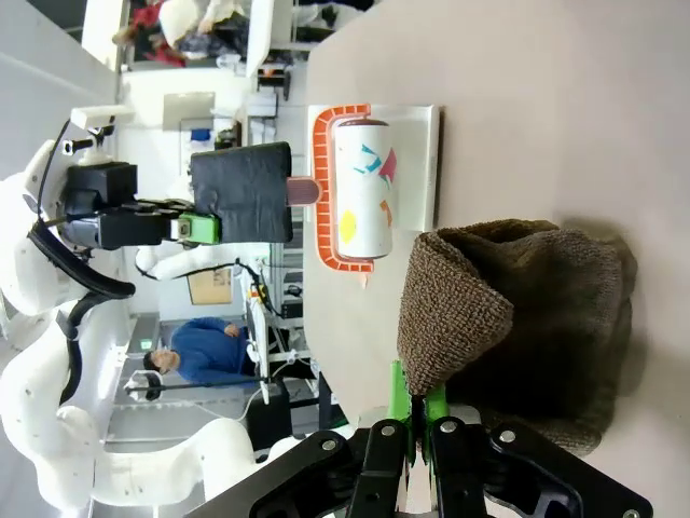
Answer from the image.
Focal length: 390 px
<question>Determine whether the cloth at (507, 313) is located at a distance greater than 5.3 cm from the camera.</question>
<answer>Yes</answer>
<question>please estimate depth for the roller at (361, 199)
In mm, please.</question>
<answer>I'd say 285 mm.</answer>
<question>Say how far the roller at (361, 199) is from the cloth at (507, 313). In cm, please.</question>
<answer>Approximately 18.7 cm.</answer>
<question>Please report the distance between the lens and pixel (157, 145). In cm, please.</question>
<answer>Its depth is about 496.2 cm.</answer>
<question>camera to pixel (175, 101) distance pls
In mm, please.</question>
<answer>It's 4836 mm away.</answer>
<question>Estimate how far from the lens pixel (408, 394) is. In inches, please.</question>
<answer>It's 4.7 in away.</answer>
